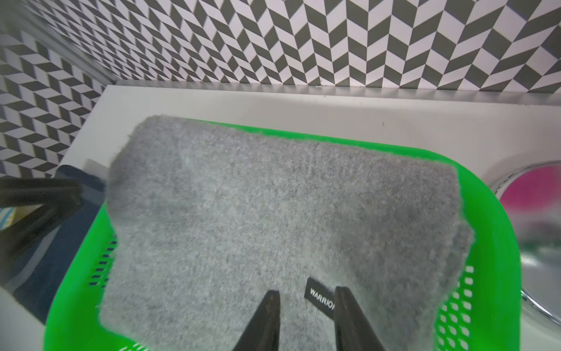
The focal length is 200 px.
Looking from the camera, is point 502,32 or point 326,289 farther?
point 502,32

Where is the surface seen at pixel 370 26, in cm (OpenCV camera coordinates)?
(9.8, -16.3, 22.5)

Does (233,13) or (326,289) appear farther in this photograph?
(233,13)

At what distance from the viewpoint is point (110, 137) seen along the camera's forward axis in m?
0.441

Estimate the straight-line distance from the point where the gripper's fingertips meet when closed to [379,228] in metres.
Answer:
0.078

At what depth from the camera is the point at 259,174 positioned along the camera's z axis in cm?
16.1

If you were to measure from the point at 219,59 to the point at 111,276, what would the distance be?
325 millimetres

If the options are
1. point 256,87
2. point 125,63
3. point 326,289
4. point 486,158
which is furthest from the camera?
point 125,63

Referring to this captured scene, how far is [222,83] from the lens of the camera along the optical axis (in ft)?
1.295

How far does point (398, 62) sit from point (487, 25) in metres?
0.080

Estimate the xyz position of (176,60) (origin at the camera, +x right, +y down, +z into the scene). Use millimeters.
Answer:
(-208, -212, 376)

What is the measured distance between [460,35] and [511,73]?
8.0 centimetres

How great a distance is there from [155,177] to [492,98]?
0.404m

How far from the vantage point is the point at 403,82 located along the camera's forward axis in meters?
0.278

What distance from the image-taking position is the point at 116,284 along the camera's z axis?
192 mm

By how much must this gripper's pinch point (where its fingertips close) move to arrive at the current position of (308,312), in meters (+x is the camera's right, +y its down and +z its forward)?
(0.012, 0.041, 0.050)

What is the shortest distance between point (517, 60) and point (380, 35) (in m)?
0.144

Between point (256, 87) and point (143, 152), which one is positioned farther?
point (256, 87)

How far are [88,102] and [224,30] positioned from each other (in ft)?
1.641

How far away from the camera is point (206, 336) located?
16.0 centimetres

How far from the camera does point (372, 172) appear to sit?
5.57 inches

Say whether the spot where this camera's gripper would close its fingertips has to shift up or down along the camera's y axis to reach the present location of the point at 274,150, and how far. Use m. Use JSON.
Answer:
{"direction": "up", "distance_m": 0.072}

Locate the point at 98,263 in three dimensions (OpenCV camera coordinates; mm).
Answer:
(-207, 88, 217)

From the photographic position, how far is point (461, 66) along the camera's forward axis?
0.769 ft

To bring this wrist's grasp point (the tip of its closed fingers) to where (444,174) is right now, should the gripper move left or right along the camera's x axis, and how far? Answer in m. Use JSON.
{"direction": "right", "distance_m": 0.100}

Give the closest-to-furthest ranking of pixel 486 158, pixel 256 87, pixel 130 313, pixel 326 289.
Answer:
1. pixel 326 289
2. pixel 130 313
3. pixel 486 158
4. pixel 256 87

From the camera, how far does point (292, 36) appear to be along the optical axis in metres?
0.263
